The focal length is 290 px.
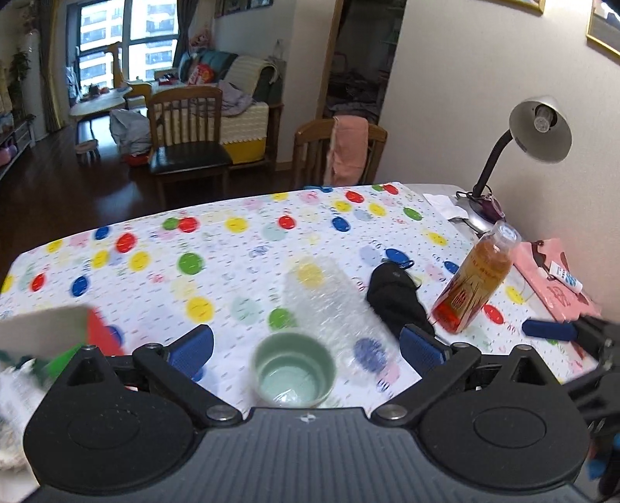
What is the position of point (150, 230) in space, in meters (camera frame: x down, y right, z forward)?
(-0.051, -0.288, 0.477)

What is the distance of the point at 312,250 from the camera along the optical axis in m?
0.50

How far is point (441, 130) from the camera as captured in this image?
0.88m

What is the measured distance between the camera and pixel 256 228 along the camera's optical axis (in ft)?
1.71

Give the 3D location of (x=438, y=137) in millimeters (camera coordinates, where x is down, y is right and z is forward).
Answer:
(-435, 474, 907)

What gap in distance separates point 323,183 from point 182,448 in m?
1.19

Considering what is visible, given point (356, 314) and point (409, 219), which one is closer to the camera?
point (356, 314)

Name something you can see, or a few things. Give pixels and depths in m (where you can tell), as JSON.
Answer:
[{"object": "tablecloth", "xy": [232, 247], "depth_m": 0.477}, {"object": "black pouch", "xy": [395, 297], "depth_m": 0.395}, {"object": "red-and-white cardboard box", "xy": [58, 328]}, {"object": "pale green cup", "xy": [292, 375], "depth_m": 0.309}]

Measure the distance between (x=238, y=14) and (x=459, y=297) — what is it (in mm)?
3250

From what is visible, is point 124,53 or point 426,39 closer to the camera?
point 426,39

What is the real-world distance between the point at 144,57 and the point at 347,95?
124.16 inches

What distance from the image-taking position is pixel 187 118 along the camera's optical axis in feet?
4.79

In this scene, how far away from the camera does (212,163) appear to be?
135.6 cm

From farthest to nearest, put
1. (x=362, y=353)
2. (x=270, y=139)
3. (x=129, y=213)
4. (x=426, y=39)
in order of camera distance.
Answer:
1. (x=270, y=139)
2. (x=129, y=213)
3. (x=426, y=39)
4. (x=362, y=353)

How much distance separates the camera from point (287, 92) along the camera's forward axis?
71.03 inches

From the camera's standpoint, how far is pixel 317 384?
29.5 cm

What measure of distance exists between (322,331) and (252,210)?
29.2 cm

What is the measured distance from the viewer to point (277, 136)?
1927 millimetres
